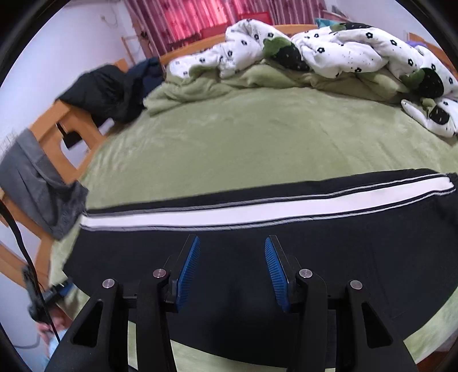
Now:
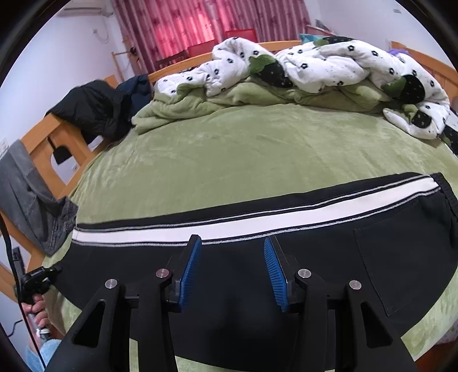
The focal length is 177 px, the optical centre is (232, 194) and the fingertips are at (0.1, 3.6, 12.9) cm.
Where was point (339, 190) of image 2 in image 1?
[354, 181]
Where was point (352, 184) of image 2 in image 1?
[368, 175]
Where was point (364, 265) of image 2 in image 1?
[374, 263]
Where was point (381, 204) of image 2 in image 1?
[396, 199]
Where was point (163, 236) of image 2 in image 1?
[171, 220]
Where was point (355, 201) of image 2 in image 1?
[370, 194]
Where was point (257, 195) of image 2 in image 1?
[269, 181]
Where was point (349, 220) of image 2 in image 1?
[363, 213]
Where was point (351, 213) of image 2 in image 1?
[365, 206]
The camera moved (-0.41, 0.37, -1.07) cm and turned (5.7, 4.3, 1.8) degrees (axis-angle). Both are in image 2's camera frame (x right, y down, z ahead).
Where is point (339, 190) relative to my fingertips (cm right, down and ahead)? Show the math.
Same point in image 1: (354, 181)
Lens distortion: too large to triangulate
Estimated depth ≈ 25.7 cm
Right of the camera ≈ 18.0 cm
Down from the camera ≈ -0.7 cm
From the fingertips = (right, down, depth) - fingertips = (18.0, -0.7, 25.7) - (0.1, 3.6, 12.9) = (17.9, -4.3, 12.8) cm
Is that point where the fingertips would close? no
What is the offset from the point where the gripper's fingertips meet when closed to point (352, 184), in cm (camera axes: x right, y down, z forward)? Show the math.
Same point in image 1: (368, 175)
Lens distortion: too large to triangulate
Estimated depth ≈ 25.2 cm
Right of the camera ≈ 20.7 cm
Down from the camera ≈ -1.8 cm
From the fingertips = (right, down, depth) - fingertips = (20.7, -1.8, 25.2) - (0.1, 3.6, 12.9) = (20.6, -5.4, 12.3) cm
Is that point where the fingertips would close? no
